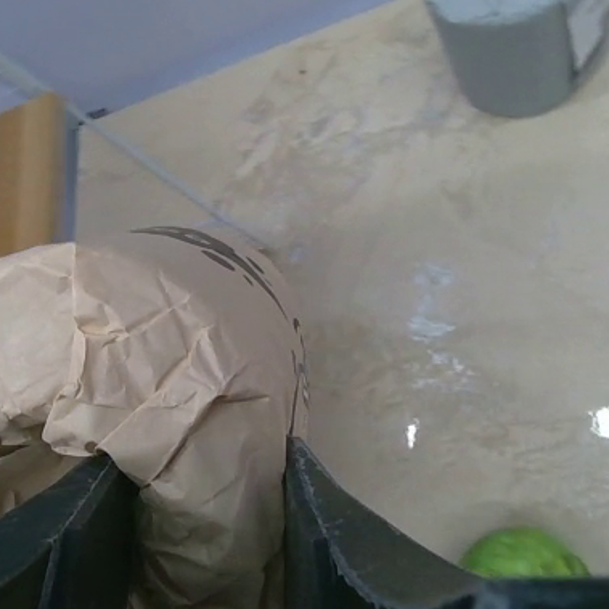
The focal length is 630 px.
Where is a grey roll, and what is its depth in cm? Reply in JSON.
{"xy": [519, 16], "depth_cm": 34.8}
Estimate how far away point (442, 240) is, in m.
0.457
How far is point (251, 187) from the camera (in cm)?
55.0
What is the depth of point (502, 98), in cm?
43.0
